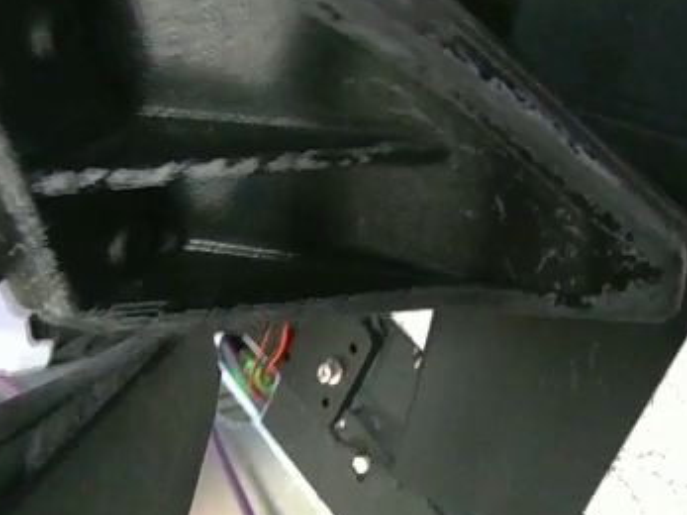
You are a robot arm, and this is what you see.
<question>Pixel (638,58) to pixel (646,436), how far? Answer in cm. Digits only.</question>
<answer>30.5</answer>
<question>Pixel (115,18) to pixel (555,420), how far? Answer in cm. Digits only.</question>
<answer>8.9</answer>
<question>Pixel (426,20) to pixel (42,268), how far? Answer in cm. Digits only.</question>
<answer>5.7</answer>
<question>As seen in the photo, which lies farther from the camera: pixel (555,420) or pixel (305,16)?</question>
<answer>pixel (555,420)</answer>
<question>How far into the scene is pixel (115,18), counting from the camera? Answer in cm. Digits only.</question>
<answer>10.4</answer>
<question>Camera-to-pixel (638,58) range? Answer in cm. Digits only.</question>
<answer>9.2</answer>
